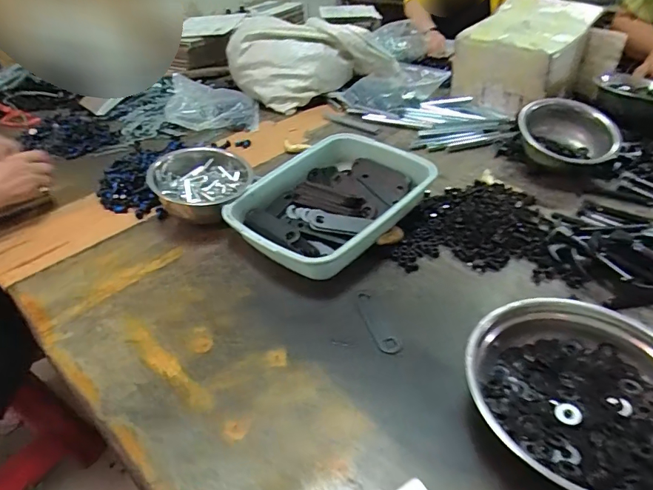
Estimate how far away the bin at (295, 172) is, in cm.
74.3
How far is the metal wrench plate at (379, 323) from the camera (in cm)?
57.6
